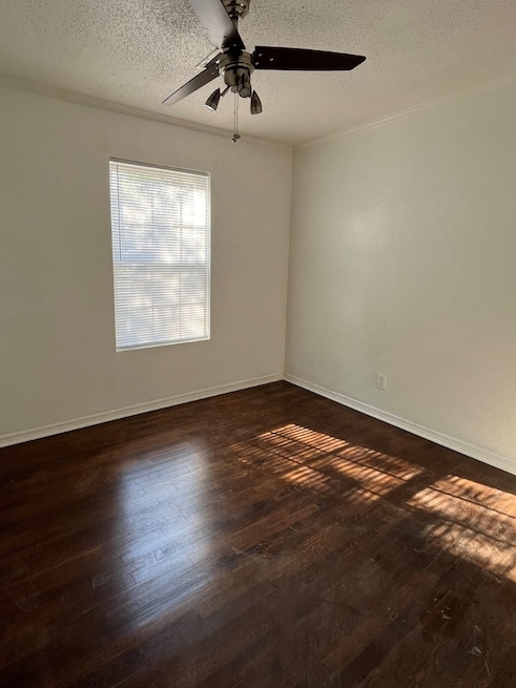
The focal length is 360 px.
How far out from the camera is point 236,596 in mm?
1581

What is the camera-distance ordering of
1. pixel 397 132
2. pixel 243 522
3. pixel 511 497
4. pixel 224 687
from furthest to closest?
pixel 397 132 > pixel 511 497 > pixel 243 522 > pixel 224 687

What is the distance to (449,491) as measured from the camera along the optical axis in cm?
237

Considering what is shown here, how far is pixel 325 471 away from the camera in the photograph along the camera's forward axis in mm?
2504

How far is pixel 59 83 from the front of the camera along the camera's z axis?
2197mm

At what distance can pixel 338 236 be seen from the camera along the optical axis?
3.41 meters

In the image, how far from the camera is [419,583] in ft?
5.63

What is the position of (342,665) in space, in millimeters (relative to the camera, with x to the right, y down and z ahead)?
(281, 1106, 1370)

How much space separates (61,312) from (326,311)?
7.95ft

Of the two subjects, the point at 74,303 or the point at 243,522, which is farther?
the point at 74,303

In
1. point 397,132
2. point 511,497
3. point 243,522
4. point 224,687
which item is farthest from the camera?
point 397,132

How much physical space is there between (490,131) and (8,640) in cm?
363

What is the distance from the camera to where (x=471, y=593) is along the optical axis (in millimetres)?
1685

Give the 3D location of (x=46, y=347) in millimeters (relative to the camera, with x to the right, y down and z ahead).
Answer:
(-1622, 10, 2606)

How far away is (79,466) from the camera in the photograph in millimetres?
2385

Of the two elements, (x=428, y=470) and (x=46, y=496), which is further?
(x=428, y=470)

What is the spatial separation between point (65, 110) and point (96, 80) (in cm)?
38

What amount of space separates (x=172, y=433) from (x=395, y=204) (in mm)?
2593

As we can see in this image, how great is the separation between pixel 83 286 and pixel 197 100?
1.65 metres

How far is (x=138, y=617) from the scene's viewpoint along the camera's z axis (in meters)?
1.46

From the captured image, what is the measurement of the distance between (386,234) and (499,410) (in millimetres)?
1533

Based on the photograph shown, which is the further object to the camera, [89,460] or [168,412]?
[168,412]

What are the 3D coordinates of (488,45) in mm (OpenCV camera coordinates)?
(1230, -1618, 1894)
